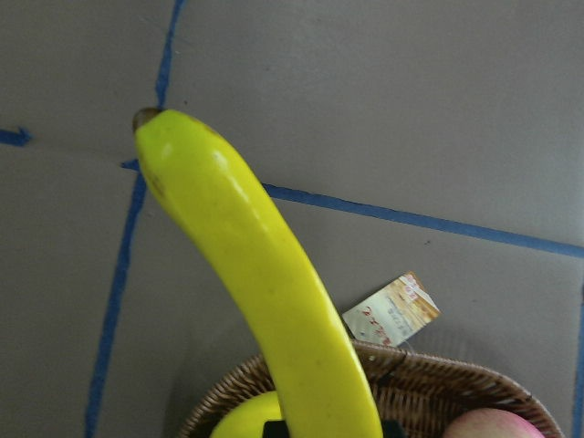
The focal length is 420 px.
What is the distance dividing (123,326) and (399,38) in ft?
1.071

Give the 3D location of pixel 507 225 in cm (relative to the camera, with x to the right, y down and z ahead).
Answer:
(19.3, 0.7, 37.7)

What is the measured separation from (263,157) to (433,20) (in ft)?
0.652

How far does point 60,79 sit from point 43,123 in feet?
0.116

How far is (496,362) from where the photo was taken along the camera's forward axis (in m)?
0.368

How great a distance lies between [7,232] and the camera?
30.2 cm

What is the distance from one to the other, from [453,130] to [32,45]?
34.4 cm

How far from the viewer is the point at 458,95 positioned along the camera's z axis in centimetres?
37.4

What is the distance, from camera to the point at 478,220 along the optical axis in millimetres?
372

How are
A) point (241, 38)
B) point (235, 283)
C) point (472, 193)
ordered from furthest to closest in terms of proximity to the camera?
point (472, 193)
point (241, 38)
point (235, 283)

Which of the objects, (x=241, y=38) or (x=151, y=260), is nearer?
(x=151, y=260)

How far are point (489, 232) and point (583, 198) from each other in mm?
105

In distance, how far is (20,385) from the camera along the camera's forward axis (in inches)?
11.76

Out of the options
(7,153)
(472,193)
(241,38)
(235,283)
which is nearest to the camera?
(235,283)

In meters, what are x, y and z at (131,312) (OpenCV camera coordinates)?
(-0.120, 0.071, 0.315)

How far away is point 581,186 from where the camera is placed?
394 millimetres

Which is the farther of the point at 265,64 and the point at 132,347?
the point at 265,64

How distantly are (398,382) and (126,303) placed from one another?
21.5cm

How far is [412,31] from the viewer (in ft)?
1.211

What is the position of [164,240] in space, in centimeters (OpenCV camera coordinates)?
(-9.7, 1.8, 32.1)

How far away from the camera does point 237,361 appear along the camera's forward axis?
326 mm

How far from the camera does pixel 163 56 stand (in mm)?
328

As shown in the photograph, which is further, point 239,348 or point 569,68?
point 569,68
